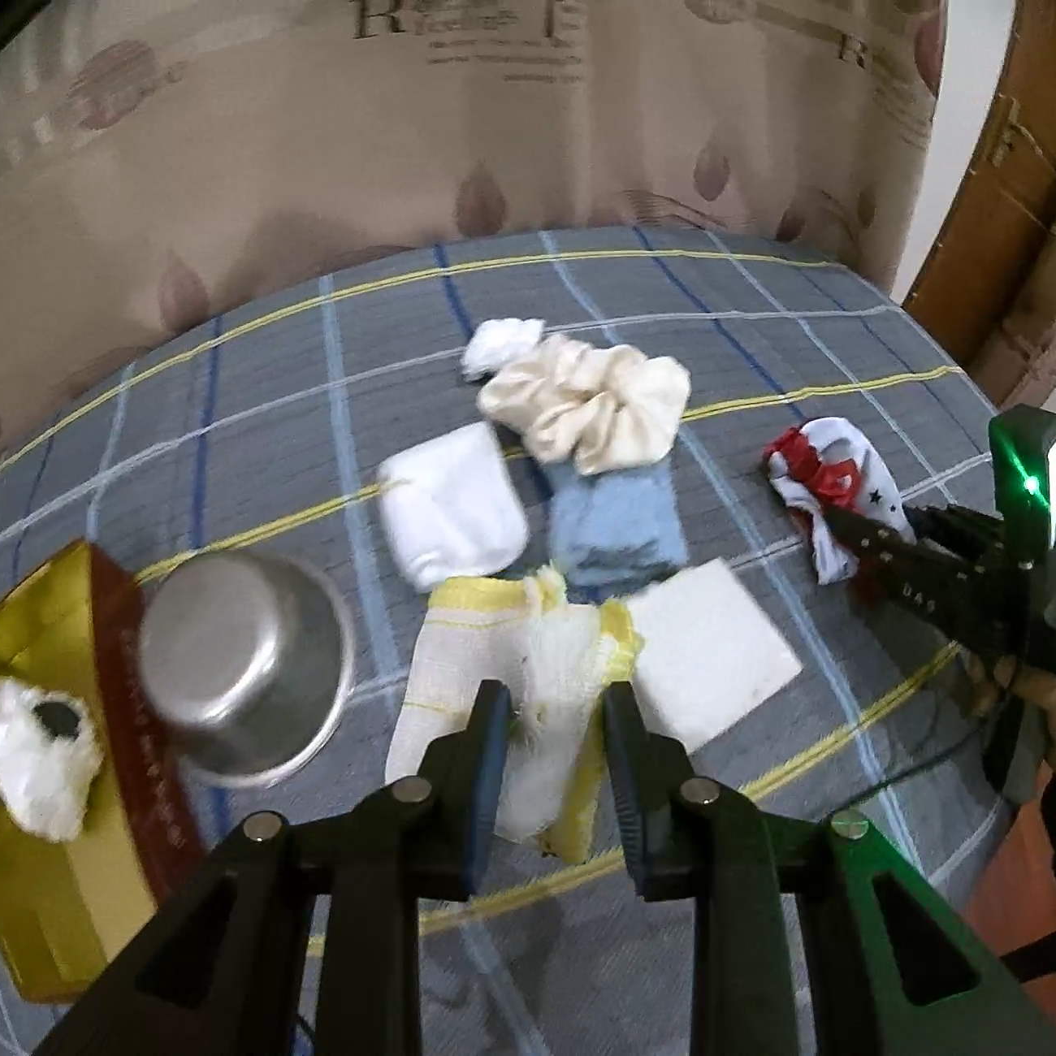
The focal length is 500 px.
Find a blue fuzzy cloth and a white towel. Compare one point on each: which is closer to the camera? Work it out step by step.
Blue fuzzy cloth: at (613, 525), depth ~ 23.1 cm
White towel: at (713, 658), depth ~ 20.1 cm
Comparison: 20.1 < 23.1
Closer: white towel
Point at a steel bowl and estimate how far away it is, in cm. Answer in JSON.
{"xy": [248, 643], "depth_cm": 18.1}
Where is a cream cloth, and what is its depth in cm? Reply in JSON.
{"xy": [604, 404], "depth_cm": 23.3}
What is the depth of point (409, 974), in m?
0.043
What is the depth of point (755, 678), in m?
0.197
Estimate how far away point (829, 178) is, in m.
0.437
